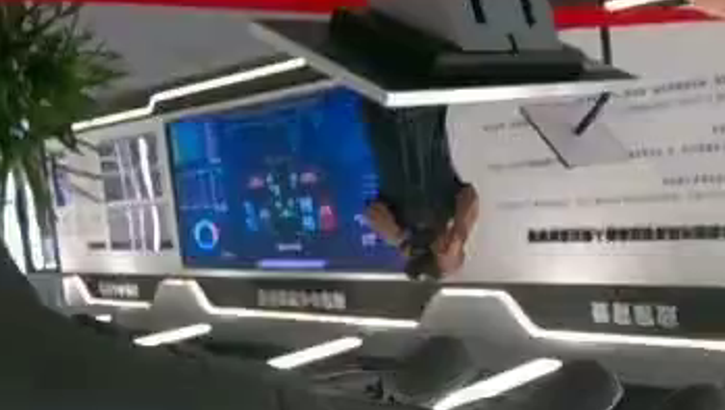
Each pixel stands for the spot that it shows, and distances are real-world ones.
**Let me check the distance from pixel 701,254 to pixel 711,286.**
0.24 m

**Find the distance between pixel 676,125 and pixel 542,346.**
2.20 m

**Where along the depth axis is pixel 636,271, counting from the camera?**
6.55 m

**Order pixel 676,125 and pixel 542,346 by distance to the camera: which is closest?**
pixel 676,125

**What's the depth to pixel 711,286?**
6.12 m

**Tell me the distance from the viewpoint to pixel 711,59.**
5.88 m

